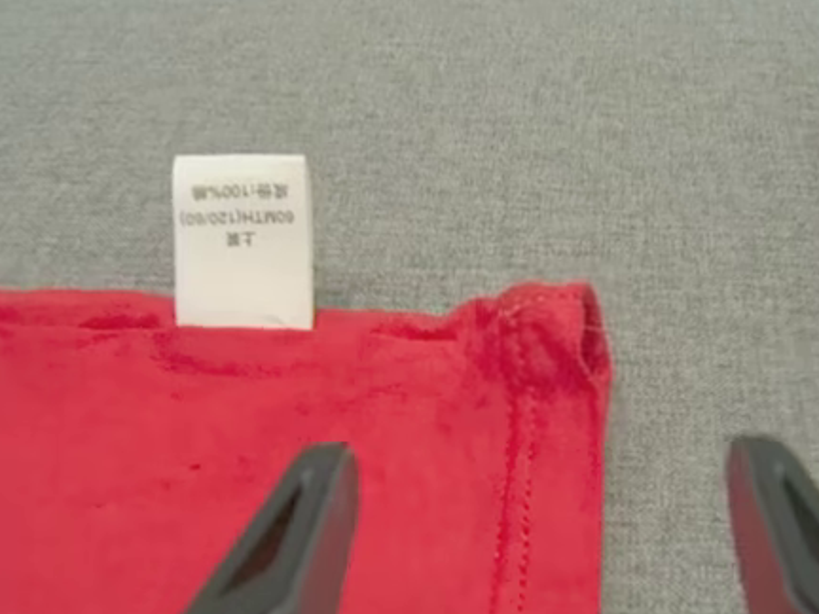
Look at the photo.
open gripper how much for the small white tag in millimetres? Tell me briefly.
To grasp the small white tag, the gripper must open about 26 millimeters.
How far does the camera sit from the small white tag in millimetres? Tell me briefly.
From the viewpoint of this photo, the small white tag is 174 millimeters away.
